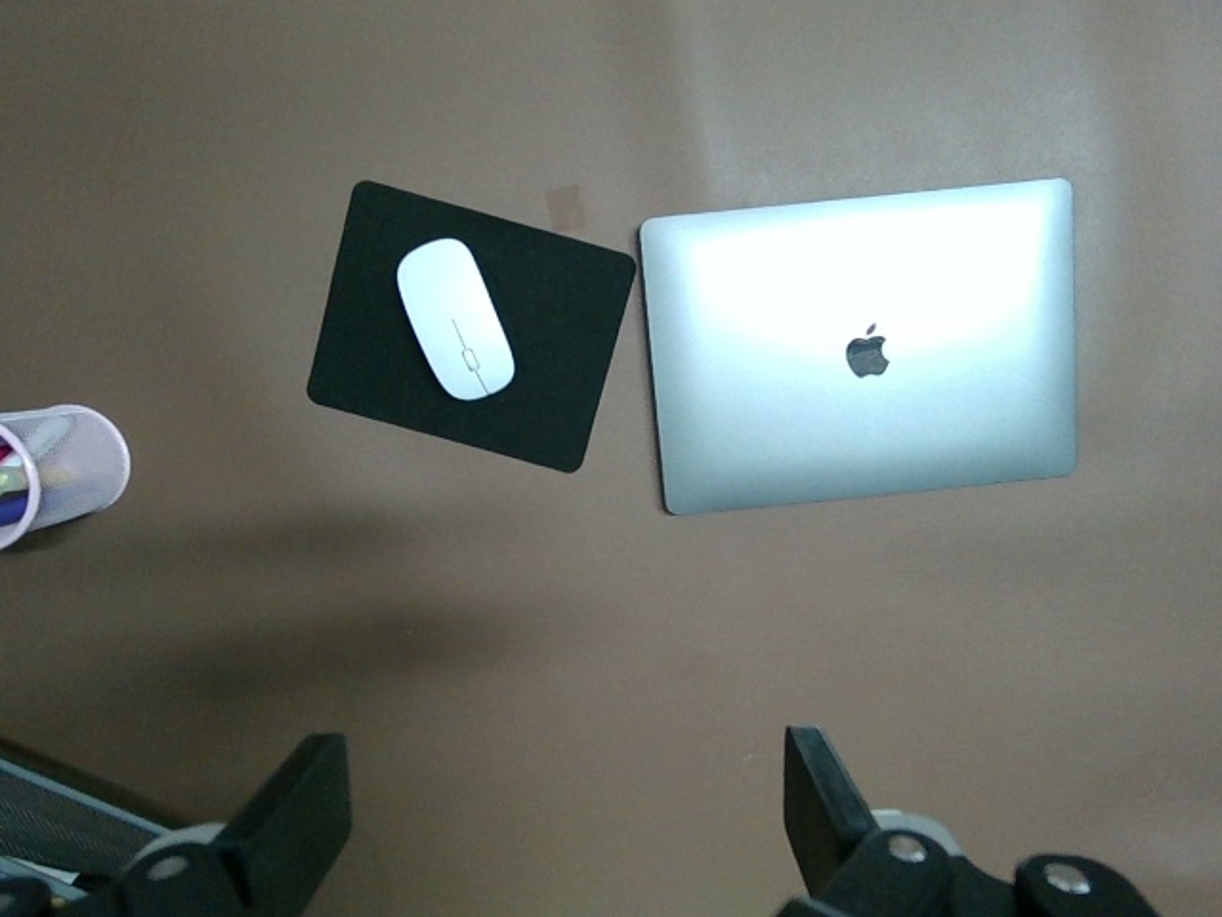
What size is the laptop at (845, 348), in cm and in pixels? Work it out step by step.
True size: about 30.3 cm
Opposite edges: (651, 367), (1073, 326)
Size in the image = sqrt((1073 - 651)^2 + (367 - 326)^2) = 424 px
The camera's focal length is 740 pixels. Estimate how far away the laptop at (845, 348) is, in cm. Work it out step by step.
Distance = focal length * true size / size in the image = 740 * 30.3 / 424 = 52.9 cm
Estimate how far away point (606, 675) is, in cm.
56.9
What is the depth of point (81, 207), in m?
0.519
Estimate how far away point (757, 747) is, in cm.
57.7
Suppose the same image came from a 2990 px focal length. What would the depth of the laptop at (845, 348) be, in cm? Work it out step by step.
Distance = focal length * true size / size in the image = 2990 * 30.3 / 424 = 213.7 cm
